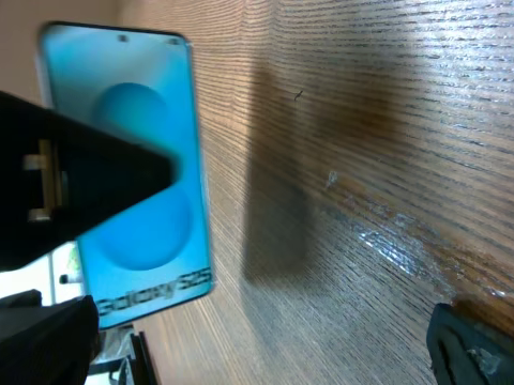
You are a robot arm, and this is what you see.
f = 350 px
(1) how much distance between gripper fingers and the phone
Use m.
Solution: roughly 0.129 metres
